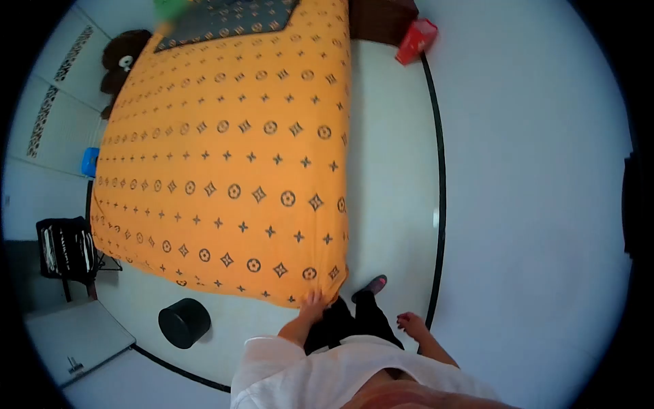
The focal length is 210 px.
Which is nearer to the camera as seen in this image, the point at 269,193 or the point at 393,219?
the point at 269,193

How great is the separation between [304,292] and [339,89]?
0.810 m

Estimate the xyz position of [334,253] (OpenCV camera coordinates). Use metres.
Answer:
(0.052, 0.173, 0.738)

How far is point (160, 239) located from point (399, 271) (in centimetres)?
135.0

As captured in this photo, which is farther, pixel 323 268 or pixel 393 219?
pixel 393 219

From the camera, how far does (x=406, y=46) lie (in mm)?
1059

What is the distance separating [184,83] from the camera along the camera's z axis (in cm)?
72.1

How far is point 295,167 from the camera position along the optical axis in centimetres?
71.8

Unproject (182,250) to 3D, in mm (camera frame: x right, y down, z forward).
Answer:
(-554, 183, 698)

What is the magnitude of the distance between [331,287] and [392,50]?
1.765m

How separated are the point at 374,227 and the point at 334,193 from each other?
25.70 inches

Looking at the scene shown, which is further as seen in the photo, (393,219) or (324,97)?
(393,219)

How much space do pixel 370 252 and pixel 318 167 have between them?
2.534ft

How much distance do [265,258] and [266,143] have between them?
41.4 cm

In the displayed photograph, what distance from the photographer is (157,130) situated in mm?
736

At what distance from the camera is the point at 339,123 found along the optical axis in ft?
2.486

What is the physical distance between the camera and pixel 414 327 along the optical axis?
0.486m

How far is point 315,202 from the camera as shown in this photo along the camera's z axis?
0.717 m

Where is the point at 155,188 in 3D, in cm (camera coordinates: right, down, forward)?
(-74.3, -7.7, 72.3)

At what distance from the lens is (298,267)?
716mm

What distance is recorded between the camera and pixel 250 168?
723 millimetres
